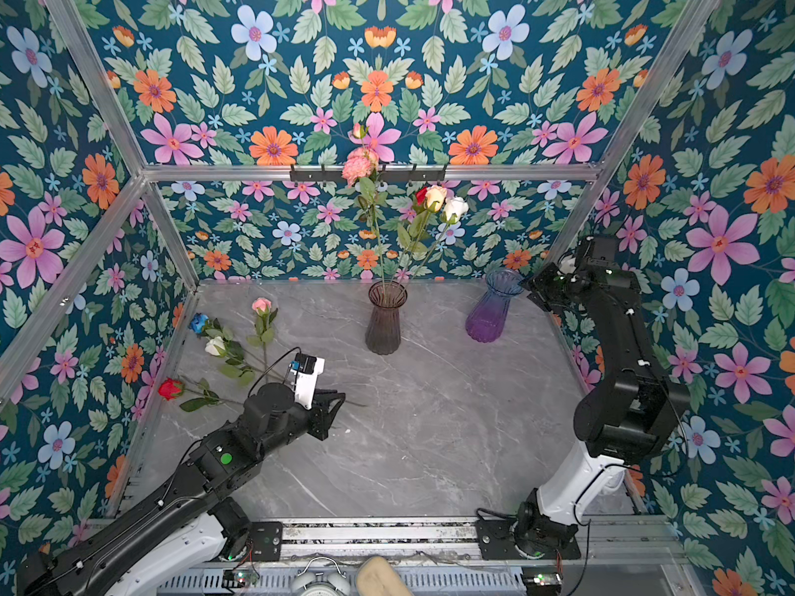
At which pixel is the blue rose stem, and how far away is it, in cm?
(199, 324), 105.9 cm
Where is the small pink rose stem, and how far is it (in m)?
(264, 335), 1.066 m
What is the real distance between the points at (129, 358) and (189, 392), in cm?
17.1
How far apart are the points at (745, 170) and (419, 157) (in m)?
0.608
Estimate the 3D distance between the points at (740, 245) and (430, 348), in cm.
65.1
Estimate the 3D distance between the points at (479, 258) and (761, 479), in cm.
78.9
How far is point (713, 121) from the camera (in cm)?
67.5
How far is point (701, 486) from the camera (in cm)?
71.0
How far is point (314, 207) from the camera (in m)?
1.048
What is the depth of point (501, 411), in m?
0.939
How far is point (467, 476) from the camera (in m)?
0.837
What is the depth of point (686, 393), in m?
0.470
